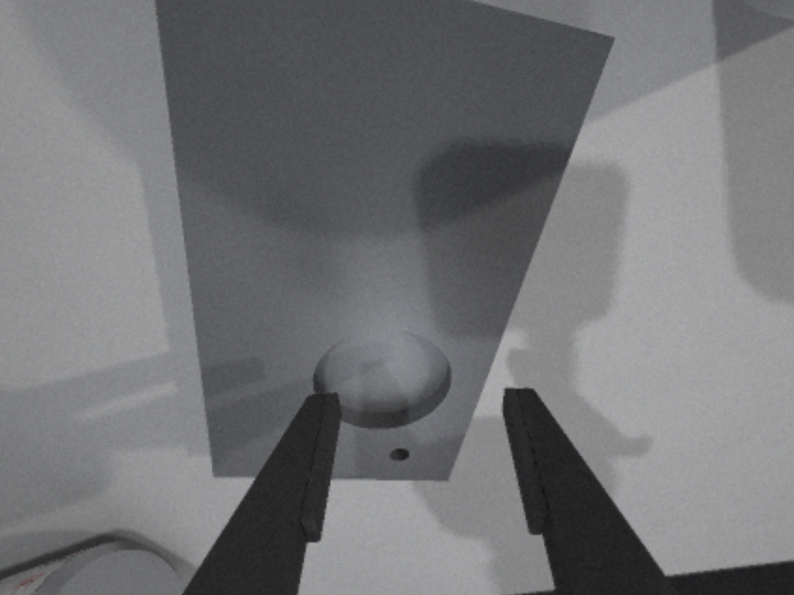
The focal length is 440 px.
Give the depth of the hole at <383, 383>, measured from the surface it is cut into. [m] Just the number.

0.006

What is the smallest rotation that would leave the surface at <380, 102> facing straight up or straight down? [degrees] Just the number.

0

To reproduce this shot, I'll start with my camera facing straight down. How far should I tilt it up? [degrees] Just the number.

34

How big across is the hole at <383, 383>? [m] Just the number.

0.039

